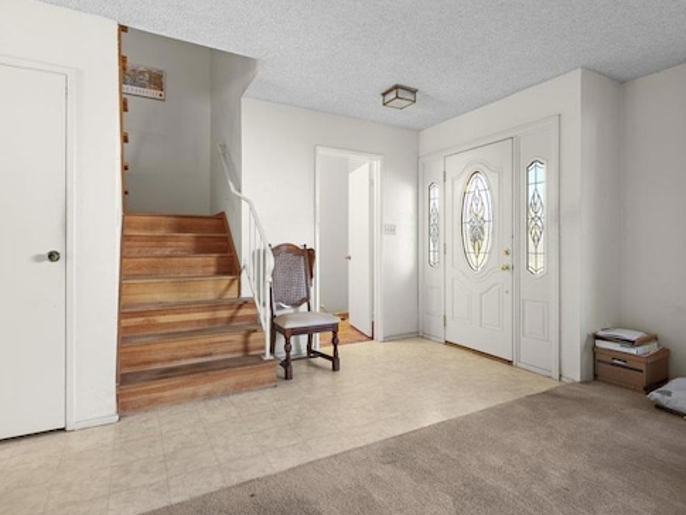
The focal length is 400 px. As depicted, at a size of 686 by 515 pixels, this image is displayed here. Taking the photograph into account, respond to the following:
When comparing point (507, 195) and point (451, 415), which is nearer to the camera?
point (451, 415)

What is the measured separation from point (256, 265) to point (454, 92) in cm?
249

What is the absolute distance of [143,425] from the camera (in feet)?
8.14

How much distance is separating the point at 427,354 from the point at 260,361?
186cm

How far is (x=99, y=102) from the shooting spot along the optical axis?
7.99 feet

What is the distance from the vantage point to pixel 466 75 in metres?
3.39

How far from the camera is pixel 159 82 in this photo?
16.8 ft

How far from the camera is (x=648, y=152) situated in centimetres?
343

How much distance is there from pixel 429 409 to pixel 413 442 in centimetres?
52

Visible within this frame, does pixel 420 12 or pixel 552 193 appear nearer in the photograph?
pixel 420 12

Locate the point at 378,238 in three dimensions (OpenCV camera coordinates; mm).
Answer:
(409, -234, 4724)

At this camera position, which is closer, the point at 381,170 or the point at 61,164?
the point at 61,164

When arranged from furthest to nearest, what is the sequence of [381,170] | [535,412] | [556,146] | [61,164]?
1. [381,170]
2. [556,146]
3. [535,412]
4. [61,164]

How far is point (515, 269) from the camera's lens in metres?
3.87

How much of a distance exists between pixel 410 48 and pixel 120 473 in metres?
3.22

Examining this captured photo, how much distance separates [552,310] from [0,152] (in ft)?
13.6

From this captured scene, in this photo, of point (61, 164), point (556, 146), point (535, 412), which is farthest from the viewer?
point (556, 146)

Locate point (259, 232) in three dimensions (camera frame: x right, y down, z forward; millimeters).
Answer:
(-743, -223, 3458)

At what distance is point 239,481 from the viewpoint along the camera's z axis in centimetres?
191

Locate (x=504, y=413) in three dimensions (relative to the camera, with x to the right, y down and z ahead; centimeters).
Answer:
(107, 104, 274)

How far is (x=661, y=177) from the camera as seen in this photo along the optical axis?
336 centimetres

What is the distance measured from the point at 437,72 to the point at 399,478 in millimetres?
3013

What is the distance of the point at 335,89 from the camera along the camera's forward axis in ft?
12.0
